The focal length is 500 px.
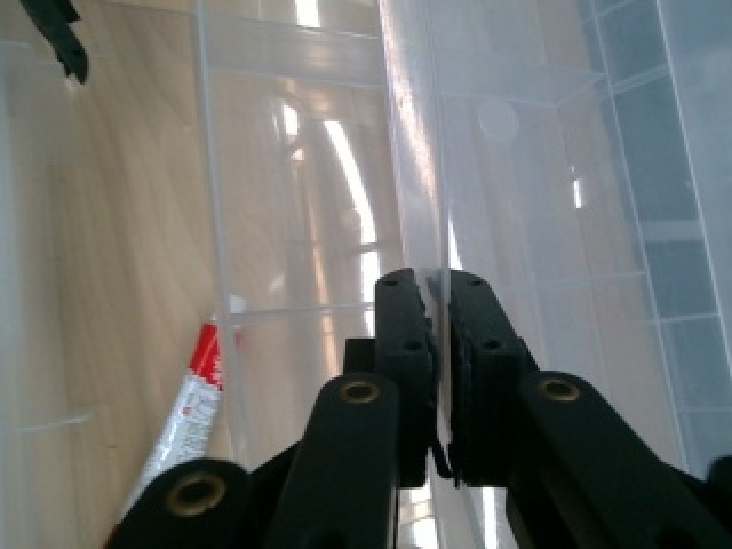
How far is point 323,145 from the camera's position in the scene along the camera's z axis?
0.310 meters

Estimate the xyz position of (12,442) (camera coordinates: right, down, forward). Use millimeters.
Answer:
(-104, 49, 149)

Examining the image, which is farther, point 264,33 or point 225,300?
point 264,33

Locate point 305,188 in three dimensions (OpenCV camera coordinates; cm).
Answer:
(-3.6, -5.1, 30.0)

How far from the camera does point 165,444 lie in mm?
246

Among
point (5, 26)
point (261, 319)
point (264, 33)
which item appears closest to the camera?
point (5, 26)

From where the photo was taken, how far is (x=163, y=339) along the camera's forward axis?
0.257m

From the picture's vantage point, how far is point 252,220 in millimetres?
284

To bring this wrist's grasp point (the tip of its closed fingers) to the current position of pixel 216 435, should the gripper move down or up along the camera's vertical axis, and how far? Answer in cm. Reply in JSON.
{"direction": "down", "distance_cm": 7.7}

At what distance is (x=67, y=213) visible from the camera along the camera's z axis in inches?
9.88

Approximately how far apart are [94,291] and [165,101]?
11.0cm

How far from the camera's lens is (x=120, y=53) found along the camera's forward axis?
273 millimetres

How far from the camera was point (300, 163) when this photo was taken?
0.990 ft

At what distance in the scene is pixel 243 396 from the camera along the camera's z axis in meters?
0.266

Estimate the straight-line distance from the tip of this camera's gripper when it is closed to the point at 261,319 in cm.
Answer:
18.1

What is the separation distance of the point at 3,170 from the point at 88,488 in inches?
5.92

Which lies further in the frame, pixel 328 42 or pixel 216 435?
pixel 328 42

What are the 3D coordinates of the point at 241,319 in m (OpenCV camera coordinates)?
(-0.067, 0.024, 0.273)

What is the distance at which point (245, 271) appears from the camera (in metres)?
0.278

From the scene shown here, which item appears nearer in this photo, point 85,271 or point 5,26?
point 5,26

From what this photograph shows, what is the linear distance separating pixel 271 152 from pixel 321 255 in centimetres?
6.8

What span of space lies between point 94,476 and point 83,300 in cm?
8.4

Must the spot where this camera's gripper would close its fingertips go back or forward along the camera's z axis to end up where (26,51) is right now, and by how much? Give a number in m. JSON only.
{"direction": "forward", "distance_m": 0.077}

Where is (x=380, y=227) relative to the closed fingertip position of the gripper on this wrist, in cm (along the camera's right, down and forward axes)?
(-0.4, -3.6, 20.3)

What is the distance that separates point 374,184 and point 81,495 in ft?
0.744

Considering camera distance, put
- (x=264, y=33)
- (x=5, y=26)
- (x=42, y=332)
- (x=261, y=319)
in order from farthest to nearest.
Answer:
(x=264, y=33)
(x=261, y=319)
(x=42, y=332)
(x=5, y=26)

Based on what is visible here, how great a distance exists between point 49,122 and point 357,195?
0.167 m
